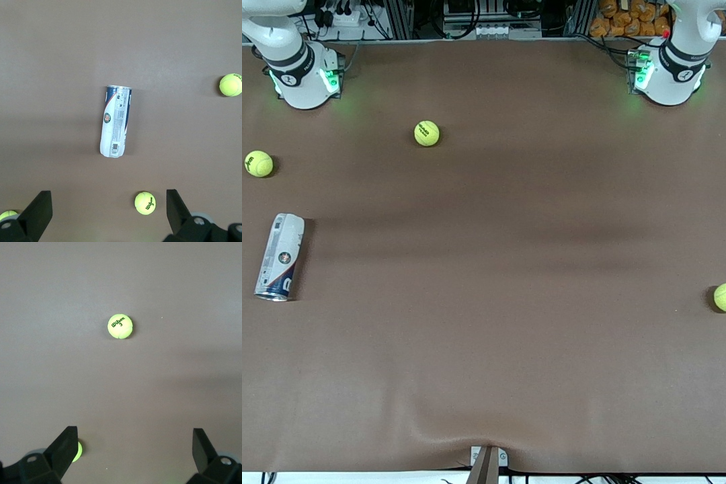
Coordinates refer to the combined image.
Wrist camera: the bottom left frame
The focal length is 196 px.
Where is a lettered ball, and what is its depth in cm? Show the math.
Location: (120, 325)
Edges: (108, 320), (131, 332)
Apparent size = √((131 - 108)² + (332 - 320)²) = 26 px
Physical size ≈ 6.9 cm
Distance = focal length × physical size / apparent size = 196 × 6.9 / 26 = 52.0 cm
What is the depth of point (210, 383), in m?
0.61
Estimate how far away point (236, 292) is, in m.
0.56
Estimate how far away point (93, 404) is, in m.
0.62
